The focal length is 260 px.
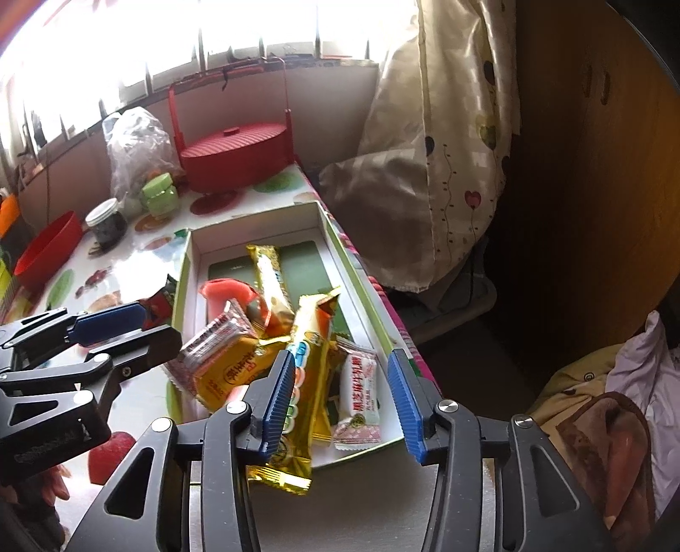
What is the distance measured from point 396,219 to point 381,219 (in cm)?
3.6

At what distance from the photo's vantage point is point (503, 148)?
0.406 metres

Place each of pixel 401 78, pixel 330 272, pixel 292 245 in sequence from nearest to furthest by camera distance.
pixel 330 272
pixel 292 245
pixel 401 78

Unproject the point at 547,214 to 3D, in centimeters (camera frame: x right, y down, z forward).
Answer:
(57.2, -20.4, 52.7)

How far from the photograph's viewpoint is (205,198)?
0.384 metres

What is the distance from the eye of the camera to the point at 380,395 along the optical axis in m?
0.166

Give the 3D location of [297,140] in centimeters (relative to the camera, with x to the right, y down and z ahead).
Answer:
(-10.6, -37.4, 58.0)

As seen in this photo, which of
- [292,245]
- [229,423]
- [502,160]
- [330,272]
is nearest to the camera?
[229,423]

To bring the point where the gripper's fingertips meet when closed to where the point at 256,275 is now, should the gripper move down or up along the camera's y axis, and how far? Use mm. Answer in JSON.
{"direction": "up", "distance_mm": 49}

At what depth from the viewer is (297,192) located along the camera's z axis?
371mm

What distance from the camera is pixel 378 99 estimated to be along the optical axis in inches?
20.55

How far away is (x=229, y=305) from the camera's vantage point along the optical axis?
170 mm

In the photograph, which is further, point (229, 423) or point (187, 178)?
point (187, 178)

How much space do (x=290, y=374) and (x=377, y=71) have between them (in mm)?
746

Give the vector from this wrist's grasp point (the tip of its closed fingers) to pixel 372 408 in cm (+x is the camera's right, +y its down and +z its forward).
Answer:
(1.9, 3.6, 1.6)

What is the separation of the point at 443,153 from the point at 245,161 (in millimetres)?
386

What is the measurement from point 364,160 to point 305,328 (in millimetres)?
525

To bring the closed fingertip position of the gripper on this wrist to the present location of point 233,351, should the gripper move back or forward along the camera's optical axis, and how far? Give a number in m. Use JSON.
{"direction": "forward", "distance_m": 0.034}

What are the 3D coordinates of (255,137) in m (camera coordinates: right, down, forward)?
(-0.143, -0.259, 0.377)

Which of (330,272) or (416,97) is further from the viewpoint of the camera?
(416,97)

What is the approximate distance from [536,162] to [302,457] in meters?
0.779

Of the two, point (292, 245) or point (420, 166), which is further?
point (420, 166)

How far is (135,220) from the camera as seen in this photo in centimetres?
35.7

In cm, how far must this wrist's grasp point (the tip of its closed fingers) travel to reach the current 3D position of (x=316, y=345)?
2.4

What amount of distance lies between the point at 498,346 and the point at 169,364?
98.4 cm

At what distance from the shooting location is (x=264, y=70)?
16.95 inches

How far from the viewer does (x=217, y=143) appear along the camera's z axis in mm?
375
